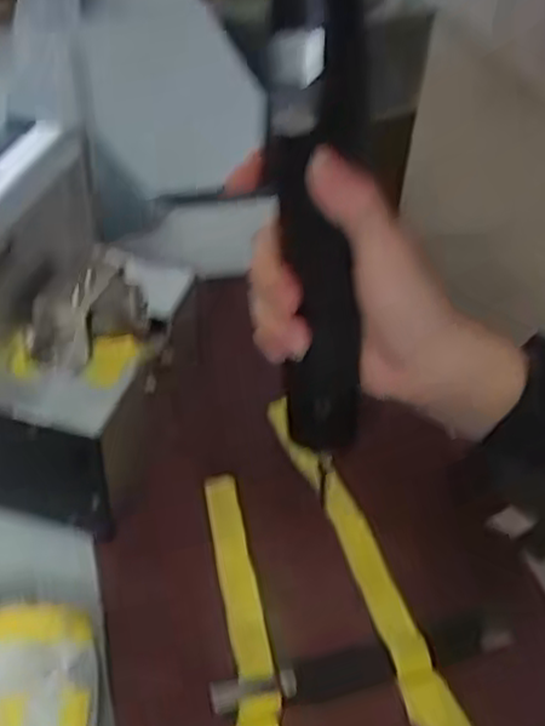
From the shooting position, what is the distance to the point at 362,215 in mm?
337

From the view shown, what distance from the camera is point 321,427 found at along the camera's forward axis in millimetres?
378

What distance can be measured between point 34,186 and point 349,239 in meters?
0.143

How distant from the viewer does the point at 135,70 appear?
3.923 ft

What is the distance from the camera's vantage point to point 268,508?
16.18 inches

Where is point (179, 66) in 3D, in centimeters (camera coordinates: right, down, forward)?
(-14.1, -44.5, 128.1)

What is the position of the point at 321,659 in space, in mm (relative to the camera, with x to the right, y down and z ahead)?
(21, 128, 348)

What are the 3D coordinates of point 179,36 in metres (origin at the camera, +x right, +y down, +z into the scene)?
(-0.138, -0.481, 1.262)

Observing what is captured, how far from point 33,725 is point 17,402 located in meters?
0.133

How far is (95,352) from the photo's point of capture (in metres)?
0.374

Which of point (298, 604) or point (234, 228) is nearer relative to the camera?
point (298, 604)

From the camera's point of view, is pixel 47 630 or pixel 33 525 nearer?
pixel 47 630

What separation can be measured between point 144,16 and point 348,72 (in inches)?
36.32

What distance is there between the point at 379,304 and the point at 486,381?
0.207 ft

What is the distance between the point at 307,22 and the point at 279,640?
0.251m

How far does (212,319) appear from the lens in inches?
17.15

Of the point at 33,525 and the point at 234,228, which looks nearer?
the point at 33,525

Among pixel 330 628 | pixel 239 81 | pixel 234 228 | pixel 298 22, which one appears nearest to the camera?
pixel 298 22

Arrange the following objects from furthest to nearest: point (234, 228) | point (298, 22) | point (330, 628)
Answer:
point (234, 228) → point (330, 628) → point (298, 22)

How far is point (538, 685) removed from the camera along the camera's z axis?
13.85 inches

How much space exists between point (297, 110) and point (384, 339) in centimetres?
10.4

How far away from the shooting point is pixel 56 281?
1.288ft

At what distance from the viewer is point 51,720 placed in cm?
32.2
